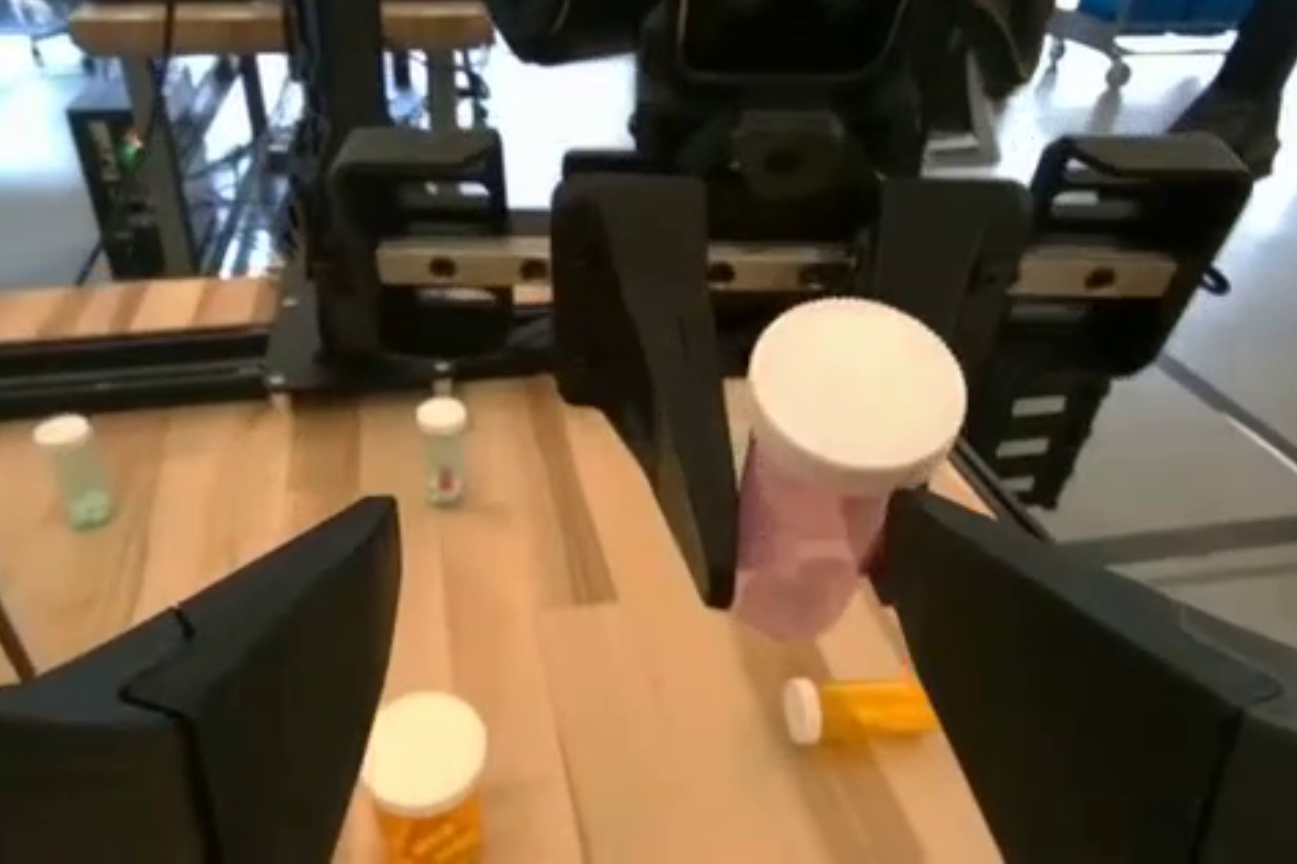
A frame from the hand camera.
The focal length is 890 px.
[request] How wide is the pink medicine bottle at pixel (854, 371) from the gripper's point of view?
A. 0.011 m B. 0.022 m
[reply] B. 0.022 m
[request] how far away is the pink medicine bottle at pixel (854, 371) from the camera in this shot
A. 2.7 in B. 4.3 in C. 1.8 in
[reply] B. 4.3 in
